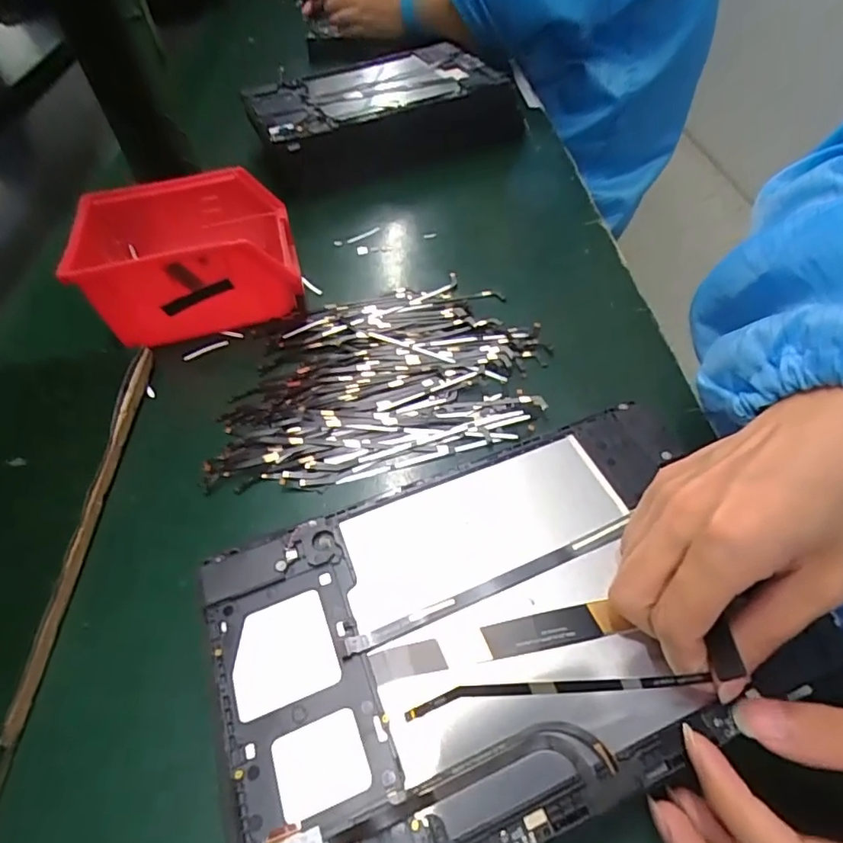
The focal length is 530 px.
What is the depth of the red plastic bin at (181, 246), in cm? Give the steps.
Endpoints: (56, 276), (291, 229)
Physical size ≈ 17.3 cm
Size in pixels = sqrt((291 - 56)^2 + (276 - 229)^2) = 240 px
Distance = focal length * physical size / size in pixels = 530 * 17.3 / 240 = 38.2 cm
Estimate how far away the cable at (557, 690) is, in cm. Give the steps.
Endpoints: (404, 713), (710, 674)
Physical size ≈ 9.4 cm
Size in pixels = sqrt((710 - 404)^2 + (713 - 674)^2) = 308 px
Distance = focal length * physical size / size in pixels = 530 * 9.4 / 308 = 16.2 cm
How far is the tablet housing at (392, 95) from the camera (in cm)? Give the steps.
Endpoints: (255, 131), (491, 66)
Physical size ≈ 23.9 cm
Size in pixels = sqrt((491 - 255)^2 + (131 - 66)^2) = 245 px
Distance = focal length * physical size / size in pixels = 530 * 23.9 / 245 = 51.7 cm
